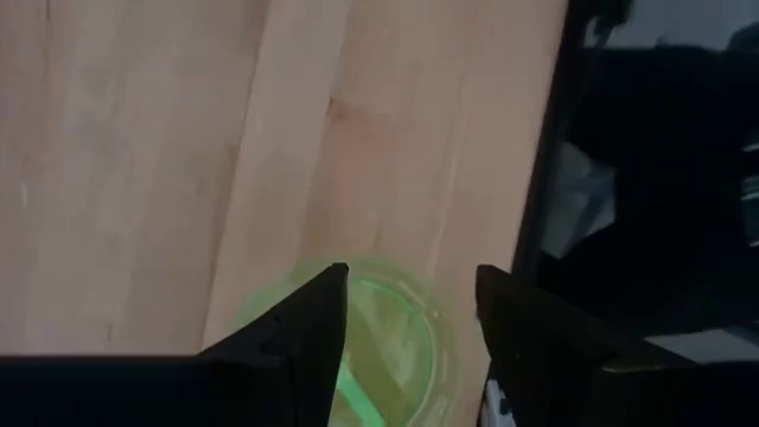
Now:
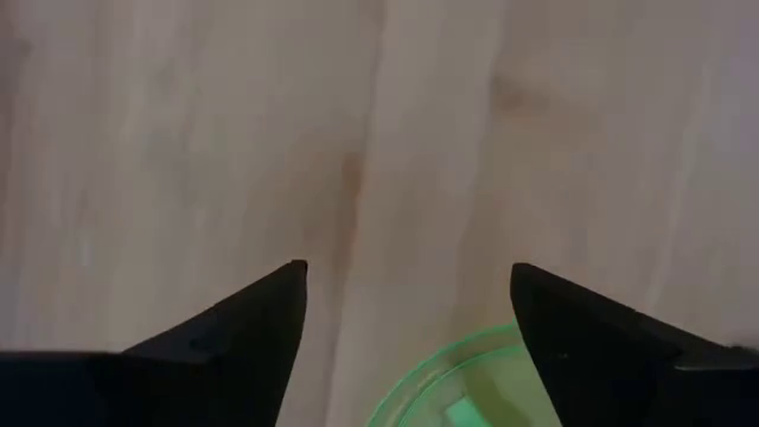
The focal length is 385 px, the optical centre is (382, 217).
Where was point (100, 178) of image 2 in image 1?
[41, 147]
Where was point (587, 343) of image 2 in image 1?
on the gripper
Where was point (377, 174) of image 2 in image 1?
[249, 158]
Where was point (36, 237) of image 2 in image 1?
out of view
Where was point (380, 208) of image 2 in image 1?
[250, 181]
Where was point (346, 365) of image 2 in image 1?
[223, 290]
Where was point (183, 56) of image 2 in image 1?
[112, 68]
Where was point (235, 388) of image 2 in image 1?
on the gripper
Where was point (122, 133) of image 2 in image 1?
[62, 116]
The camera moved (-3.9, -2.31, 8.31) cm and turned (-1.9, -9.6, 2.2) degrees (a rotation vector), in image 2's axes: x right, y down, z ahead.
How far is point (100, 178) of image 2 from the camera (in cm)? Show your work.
Same point in image 1: (41, 147)
Lens distortion: small
Without the rotation = (41, 147) rotated by (1.9, 9.6, -2.2) degrees = (138, 153)
Parallax in x = 138 − 100 = 38 px
Pixels from centre = 138 − 382 = -244 px
Depth = (focal length × move right − pixels from centre × move ahead) / parallax = (385 × (-3.9) − (-244) × 8.31) / 38 = (-1501.5 − (-2027.64)) / 38 = 526.14 / 38 = 13.8 cm
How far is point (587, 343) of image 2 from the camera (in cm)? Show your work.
Same point in image 1: it moves with the camera, so can't triangulate
Depth by eye ≈ 7.5 cm
